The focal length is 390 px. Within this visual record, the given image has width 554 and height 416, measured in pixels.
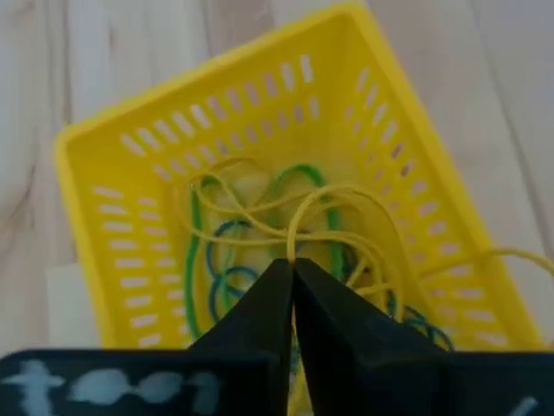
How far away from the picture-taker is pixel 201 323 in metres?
0.16

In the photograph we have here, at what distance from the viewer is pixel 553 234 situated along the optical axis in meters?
0.15

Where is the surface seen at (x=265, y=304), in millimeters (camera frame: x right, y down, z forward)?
(-2, 19, 77)

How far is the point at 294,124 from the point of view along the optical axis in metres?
0.17

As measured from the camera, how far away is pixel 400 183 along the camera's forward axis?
0.13m

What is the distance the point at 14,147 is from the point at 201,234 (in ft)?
0.40

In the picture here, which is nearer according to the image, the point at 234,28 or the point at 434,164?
the point at 434,164

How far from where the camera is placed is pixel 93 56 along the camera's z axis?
0.20 m

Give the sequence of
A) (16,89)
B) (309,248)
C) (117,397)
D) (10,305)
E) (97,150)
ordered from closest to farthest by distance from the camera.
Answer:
(117,397) < (97,150) < (309,248) < (10,305) < (16,89)

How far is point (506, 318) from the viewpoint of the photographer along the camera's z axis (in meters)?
0.11

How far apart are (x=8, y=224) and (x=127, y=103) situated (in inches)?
4.56

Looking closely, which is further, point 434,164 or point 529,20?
point 529,20

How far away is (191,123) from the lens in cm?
14.4

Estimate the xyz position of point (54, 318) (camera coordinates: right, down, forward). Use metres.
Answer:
(-0.106, 0.053, 0.178)

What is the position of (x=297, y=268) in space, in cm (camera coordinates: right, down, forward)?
(0.5, 1.6, 10.0)

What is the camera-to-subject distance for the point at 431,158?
0.11m

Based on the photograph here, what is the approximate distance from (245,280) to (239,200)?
1.36 inches

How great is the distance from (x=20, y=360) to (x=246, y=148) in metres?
0.14

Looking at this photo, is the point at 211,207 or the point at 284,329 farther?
the point at 211,207

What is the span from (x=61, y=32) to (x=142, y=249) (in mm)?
145

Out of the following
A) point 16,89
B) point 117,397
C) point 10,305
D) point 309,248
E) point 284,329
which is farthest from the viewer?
point 16,89

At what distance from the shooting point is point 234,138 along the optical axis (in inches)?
6.37

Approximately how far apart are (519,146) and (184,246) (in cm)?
14.7
